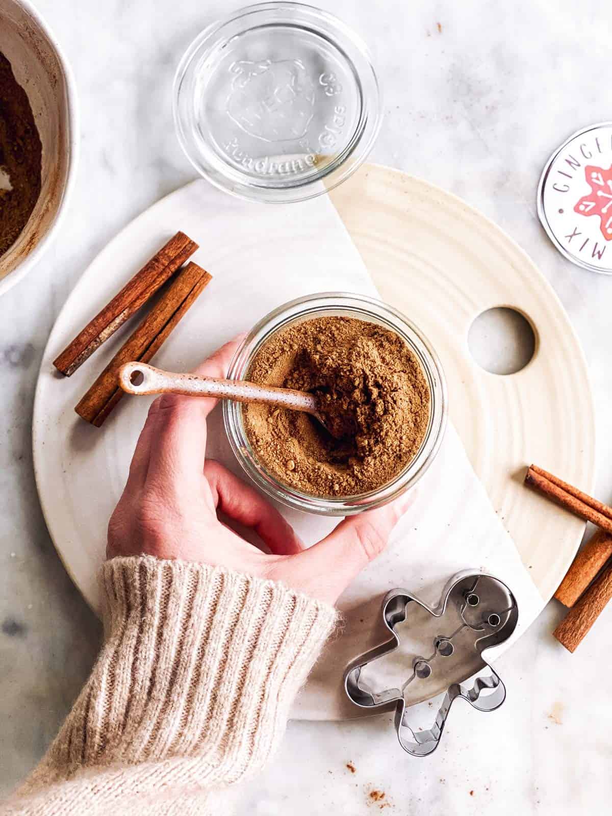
**Question:** From where this photo was taken, how far away is the metal cookie cutter at pixel x=442, y=657? Tell me briefly.
**Answer:** 48.7 cm, roughly.

**Question:** What's the spatial distance between point x=478, y=145 and the ceramic spoon at pixel x=210, y=388? Tell me briefly.
**Answer:** 19.8 cm

**Question:** Okay, how far behind the ceramic spoon at pixel x=210, y=388 does the glass jar at pixel x=360, y=313 sit? Tell me briefly.
**Answer:** 6.3 cm more distance.

